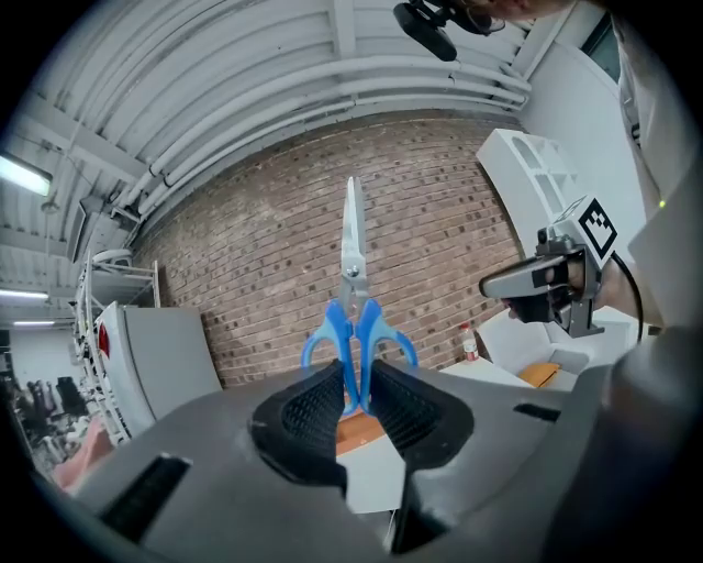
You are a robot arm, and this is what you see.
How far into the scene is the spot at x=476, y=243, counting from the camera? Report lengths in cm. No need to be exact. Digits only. 86
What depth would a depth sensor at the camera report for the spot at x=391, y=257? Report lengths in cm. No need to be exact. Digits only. 88
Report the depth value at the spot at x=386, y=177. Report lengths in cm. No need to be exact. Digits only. 92
